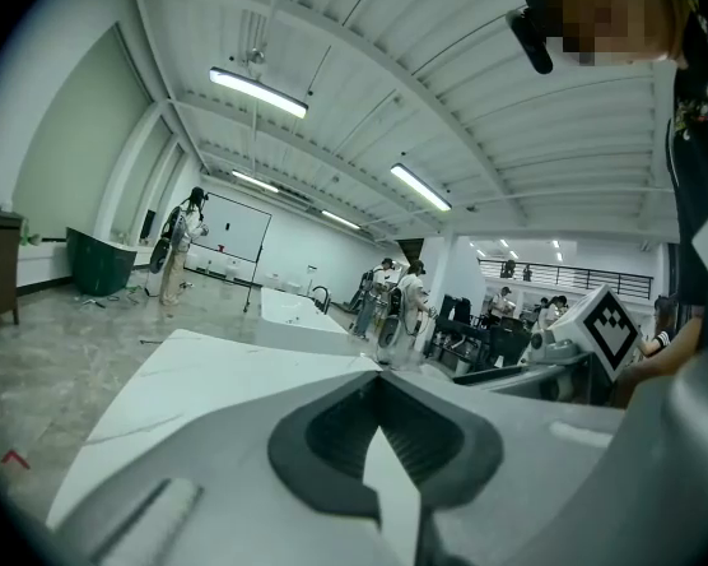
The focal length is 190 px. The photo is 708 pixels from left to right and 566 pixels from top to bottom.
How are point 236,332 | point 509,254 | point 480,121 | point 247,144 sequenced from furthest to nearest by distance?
point 509,254, point 247,144, point 236,332, point 480,121

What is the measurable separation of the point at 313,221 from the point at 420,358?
3.984 metres

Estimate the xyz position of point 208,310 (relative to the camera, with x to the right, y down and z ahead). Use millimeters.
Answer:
(-2141, 412, 2504)

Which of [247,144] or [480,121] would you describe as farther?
[247,144]

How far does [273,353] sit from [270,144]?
377.0cm

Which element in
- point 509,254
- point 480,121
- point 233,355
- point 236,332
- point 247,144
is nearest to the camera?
point 233,355

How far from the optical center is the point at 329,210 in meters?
4.675

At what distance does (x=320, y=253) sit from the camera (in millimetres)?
4805

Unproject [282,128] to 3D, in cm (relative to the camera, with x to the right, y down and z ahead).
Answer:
(-116.5, -235.6, 240.4)

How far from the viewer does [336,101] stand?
66.97 inches

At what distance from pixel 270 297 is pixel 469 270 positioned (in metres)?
4.338

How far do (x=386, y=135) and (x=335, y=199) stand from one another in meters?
2.657

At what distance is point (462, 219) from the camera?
3521 mm

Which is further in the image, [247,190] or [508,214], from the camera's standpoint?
[247,190]

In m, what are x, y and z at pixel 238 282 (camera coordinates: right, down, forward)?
(-2.906, 0.001, 4.545)

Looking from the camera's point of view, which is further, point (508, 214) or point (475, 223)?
point (475, 223)

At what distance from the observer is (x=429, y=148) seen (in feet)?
6.603

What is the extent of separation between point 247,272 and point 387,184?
12.644 ft

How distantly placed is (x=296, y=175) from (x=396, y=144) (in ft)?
8.642

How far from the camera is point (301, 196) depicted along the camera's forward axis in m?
4.509

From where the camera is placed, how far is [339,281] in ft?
16.122

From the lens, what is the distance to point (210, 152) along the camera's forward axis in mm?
3157

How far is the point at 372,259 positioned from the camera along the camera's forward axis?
15.978ft
